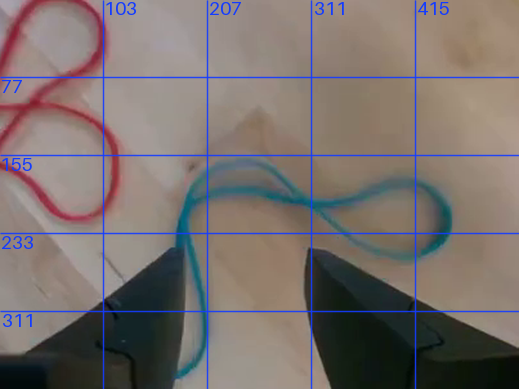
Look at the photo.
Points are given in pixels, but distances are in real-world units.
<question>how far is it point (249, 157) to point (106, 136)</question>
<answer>~52 millimeters</answer>
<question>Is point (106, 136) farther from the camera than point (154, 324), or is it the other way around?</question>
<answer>Point (106, 136)</answer>
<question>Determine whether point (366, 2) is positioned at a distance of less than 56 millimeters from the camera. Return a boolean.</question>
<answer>False</answer>
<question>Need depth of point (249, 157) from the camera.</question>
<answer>~141 millimeters</answer>
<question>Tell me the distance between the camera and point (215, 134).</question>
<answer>~141 millimeters</answer>
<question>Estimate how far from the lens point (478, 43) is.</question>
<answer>~132 millimeters</answer>
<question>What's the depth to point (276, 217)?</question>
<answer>~141 millimeters</answer>
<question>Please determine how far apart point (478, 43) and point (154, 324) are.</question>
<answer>~123 millimeters</answer>
